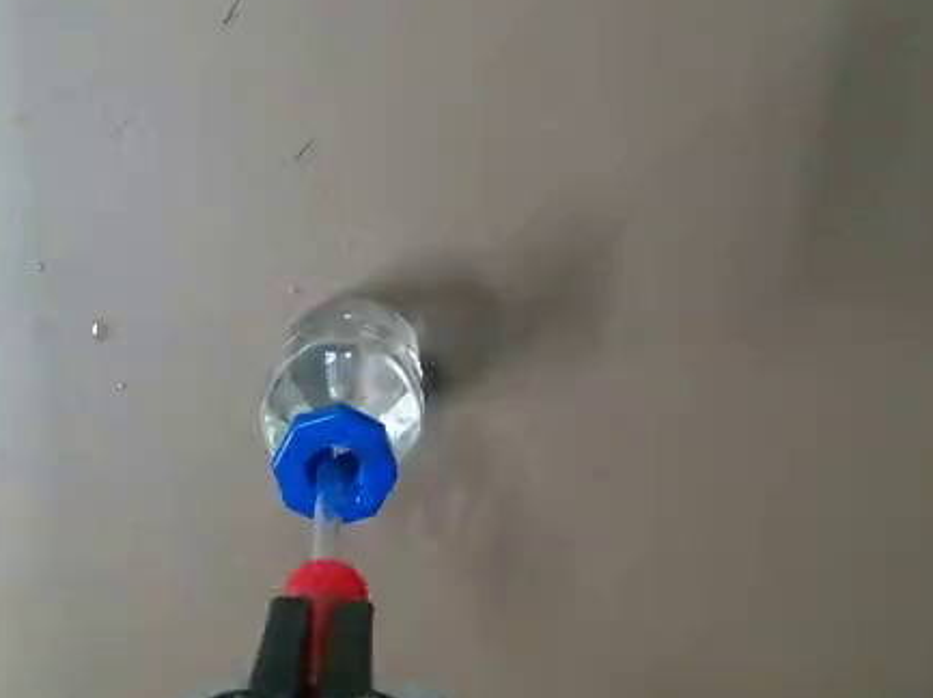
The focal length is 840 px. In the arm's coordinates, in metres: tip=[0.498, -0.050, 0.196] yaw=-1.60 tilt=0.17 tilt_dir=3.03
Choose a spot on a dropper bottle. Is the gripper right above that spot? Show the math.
Dropper bottle: at (343, 406)
Where the gripper would land: (347, 448)
Offset right in the picture ≈ -0.001 m
Offset up in the picture ≈ 0.011 m
Picture right, in the arm's axes = (cos(yaw), sin(yaw)) = (cos(-1.60), sin(-1.60)) = (-0.029, -1.000)
Picture up, in the arm's axes = (-sin(yaw), cos(yaw)) = (1.000, -0.029)
Move = offset right × picture right + offset up × picture up = -0.001 × (-0.029, -1.000) + 0.011 × (1.000, -0.029) = (0.011, 0.001) m
New position = tip + move = (0.498, -0.050) + (0.011, 0.001) = (0.509, -0.049) m
Length of the move = √(0.011² + 0.001²) = 0.011 m
Lined up (within 0.02 m)? 0.011 < 0.02, so yes
